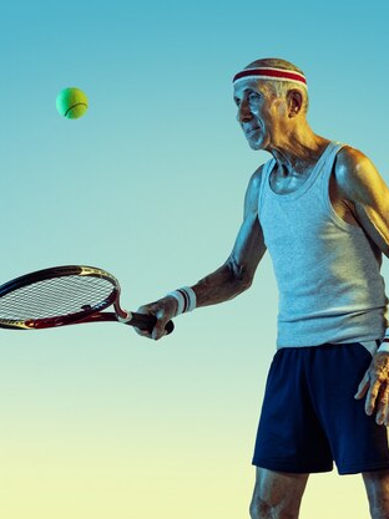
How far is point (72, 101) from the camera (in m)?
5.543
